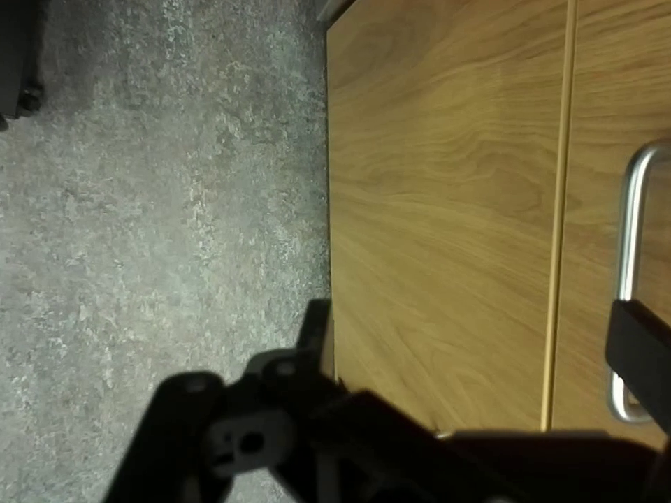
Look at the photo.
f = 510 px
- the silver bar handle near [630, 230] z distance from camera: 184 mm
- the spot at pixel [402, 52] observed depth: 488 mm
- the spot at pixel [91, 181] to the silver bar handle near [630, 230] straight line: 838 mm
